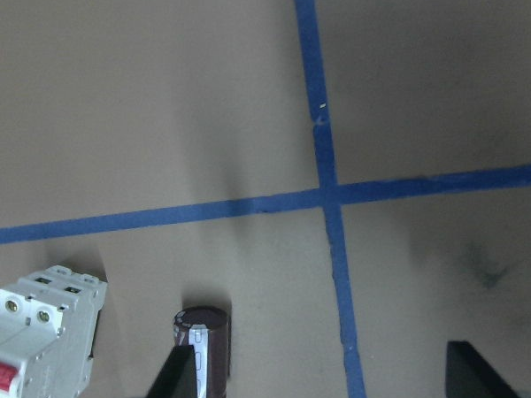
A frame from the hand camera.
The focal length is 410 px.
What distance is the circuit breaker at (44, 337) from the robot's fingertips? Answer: Distance is 14.3 cm.
